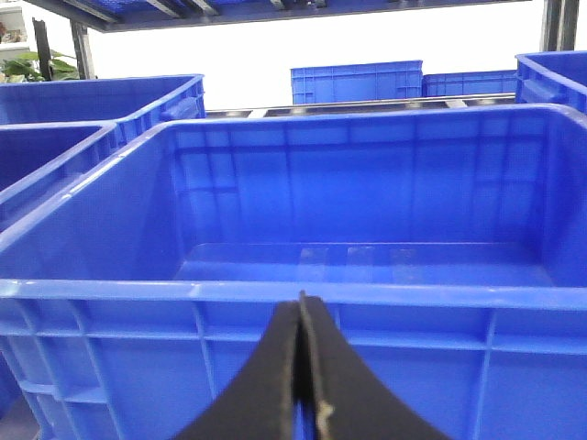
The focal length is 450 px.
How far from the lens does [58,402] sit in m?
0.268

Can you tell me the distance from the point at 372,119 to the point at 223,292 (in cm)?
31.7

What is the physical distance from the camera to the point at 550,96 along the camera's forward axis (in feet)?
1.903

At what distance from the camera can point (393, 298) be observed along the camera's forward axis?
204 mm

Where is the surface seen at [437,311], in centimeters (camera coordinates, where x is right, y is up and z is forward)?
(6.6, -4.6, 20.6)

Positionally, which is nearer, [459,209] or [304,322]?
[304,322]

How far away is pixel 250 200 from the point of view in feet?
1.773

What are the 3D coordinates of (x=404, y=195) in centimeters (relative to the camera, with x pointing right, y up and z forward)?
(12.9, 1.6, 51.1)

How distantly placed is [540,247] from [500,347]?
0.328m

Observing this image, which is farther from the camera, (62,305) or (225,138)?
(225,138)

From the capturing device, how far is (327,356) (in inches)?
3.32

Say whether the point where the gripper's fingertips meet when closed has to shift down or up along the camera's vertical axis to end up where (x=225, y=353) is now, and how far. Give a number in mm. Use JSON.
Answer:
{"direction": "down", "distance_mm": 43}

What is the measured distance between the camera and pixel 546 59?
73.9 cm

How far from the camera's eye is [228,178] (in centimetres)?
53.1

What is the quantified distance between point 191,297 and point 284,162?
314mm

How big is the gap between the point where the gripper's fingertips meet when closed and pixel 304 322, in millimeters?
20

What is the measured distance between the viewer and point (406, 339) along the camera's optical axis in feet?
0.704

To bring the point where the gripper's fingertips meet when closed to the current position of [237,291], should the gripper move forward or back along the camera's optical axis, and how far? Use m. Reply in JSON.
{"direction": "forward", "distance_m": 0.101}

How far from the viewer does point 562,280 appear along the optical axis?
438 mm

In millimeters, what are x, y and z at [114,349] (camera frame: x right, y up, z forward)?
(-94, -75, 244)

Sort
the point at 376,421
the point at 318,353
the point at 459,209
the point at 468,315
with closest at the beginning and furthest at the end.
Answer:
the point at 376,421 → the point at 318,353 → the point at 468,315 → the point at 459,209

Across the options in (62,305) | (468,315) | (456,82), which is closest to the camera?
(468,315)

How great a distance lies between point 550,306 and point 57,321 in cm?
23.7

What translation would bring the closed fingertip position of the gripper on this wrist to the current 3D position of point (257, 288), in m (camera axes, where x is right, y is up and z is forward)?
(-0.019, -0.006, 0.101)

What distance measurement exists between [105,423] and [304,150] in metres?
0.327

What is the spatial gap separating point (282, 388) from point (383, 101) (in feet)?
3.809

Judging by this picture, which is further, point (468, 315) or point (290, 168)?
point (290, 168)
